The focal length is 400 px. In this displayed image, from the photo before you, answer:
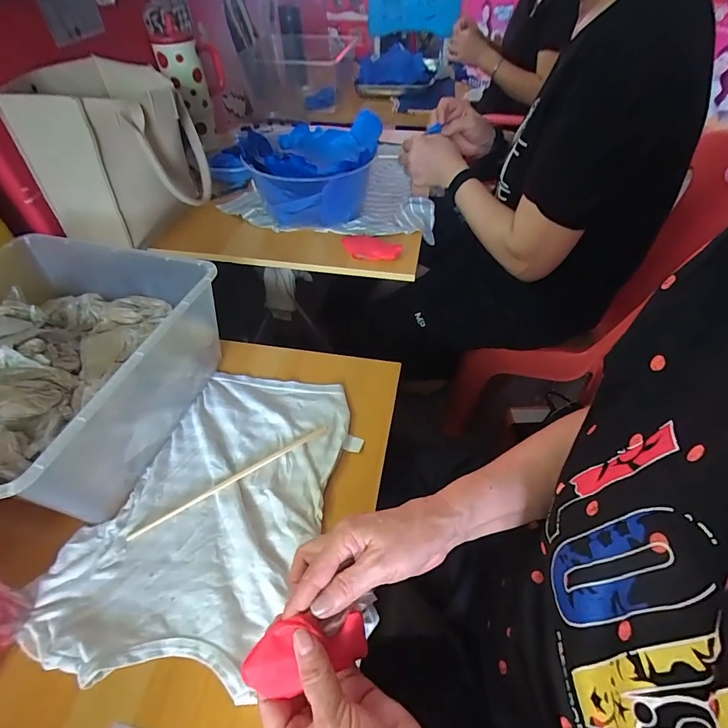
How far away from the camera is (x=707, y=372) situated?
21.6cm

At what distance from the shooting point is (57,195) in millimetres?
623

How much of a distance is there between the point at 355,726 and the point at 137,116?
2.348 ft

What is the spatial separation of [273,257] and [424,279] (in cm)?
36.5

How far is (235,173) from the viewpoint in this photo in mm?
806

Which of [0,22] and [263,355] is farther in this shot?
[0,22]

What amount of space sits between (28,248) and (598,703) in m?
0.729

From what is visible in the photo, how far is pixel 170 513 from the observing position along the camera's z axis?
41.9cm

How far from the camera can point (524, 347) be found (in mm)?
773

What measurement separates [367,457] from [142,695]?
0.929 feet

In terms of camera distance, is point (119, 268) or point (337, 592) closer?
point (337, 592)

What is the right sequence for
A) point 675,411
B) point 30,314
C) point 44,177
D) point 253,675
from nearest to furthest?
point 675,411
point 253,675
point 30,314
point 44,177

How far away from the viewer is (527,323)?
2.424 ft

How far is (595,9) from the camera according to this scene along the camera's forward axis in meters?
0.520

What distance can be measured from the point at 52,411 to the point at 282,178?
43.3 cm

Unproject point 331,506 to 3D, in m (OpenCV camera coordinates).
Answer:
(-0.034, 0.150, 0.426)

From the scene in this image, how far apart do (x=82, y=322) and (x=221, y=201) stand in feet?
1.184

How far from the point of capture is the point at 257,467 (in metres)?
0.449

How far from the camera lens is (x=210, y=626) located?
13.70 inches

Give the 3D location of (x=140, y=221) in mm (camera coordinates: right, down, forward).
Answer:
(-359, -230, 649)

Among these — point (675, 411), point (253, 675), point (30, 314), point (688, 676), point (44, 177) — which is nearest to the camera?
point (688, 676)

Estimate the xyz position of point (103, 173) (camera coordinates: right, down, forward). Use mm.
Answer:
(-379, -278, 586)

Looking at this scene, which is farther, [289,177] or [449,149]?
[449,149]
